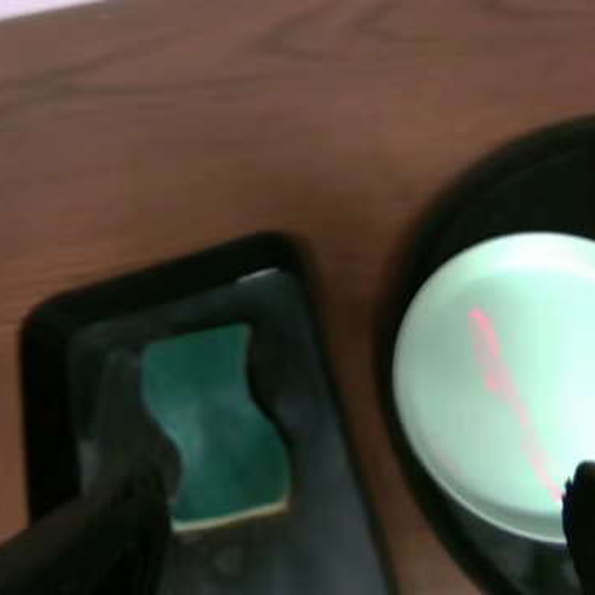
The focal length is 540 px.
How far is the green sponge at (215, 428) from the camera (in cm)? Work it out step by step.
Real size: about 11.4 cm
Edge pixels: (193, 332), (237, 519)
Size in the image = sqrt((237 - 193)^2 + (519 - 332)^2) = 192 px
Distance from the camera = focal length * real size / size in the image = 540 * 11.4 / 192 = 32.1 cm
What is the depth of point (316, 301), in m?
0.356
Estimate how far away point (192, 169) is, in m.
0.424
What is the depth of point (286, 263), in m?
0.373
